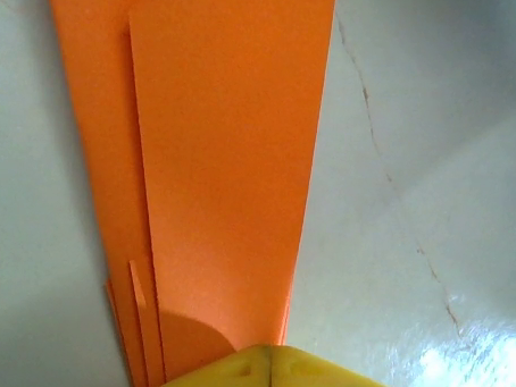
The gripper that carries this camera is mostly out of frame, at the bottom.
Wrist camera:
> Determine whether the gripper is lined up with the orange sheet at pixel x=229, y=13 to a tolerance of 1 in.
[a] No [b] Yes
a
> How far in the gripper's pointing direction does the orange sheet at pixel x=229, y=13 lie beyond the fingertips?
20 mm
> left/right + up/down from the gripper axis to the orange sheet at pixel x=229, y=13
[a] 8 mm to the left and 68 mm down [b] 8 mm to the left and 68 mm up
b
